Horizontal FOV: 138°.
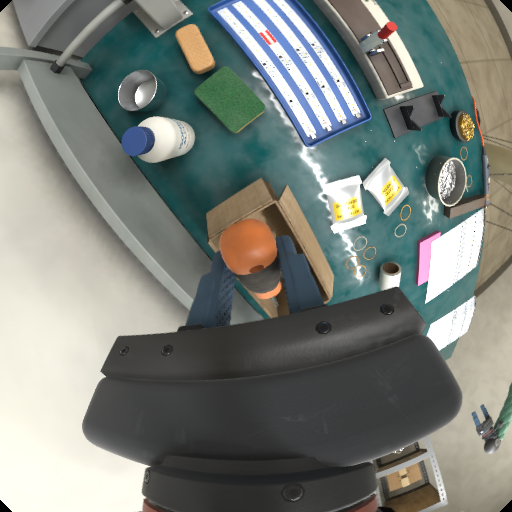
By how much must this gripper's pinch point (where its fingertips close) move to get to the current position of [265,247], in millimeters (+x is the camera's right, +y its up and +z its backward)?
(6, 4, 40)

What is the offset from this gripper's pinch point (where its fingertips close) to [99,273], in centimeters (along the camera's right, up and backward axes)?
(-17.3, -2.0, -3.9)

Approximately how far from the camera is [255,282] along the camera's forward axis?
139 mm

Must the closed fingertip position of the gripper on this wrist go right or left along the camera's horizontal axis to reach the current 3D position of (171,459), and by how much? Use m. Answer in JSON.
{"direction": "left", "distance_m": 0.018}

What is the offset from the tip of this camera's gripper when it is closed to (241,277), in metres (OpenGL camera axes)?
(-0.008, -0.014, 0.023)

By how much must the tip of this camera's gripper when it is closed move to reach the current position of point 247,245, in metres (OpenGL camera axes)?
(-0.004, 0.005, 0.041)

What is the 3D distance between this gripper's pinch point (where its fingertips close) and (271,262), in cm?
3.2

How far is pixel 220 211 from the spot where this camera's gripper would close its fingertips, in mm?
145

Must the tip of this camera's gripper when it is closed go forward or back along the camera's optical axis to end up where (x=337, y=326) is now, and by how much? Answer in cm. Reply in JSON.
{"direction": "back", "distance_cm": 9.7}

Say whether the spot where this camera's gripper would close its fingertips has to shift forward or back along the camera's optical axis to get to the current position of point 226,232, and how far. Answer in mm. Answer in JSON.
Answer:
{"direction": "back", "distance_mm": 33}

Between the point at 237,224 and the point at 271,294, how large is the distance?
0.296ft

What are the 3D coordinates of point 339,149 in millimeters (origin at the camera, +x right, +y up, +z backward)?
(143, 183, -315)

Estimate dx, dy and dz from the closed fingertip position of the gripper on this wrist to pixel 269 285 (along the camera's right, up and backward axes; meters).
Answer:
(0.011, -0.022, -0.001)

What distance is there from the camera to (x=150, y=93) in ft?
0.823

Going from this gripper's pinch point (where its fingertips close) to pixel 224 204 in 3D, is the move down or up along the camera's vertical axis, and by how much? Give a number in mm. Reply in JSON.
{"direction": "up", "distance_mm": 69}

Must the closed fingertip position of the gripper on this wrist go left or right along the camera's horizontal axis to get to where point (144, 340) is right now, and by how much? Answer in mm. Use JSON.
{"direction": "left", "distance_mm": 41}

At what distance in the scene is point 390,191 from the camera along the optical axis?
1.118 feet

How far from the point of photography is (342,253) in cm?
42.3

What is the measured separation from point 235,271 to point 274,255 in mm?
24

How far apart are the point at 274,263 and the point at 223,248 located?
1.25 inches
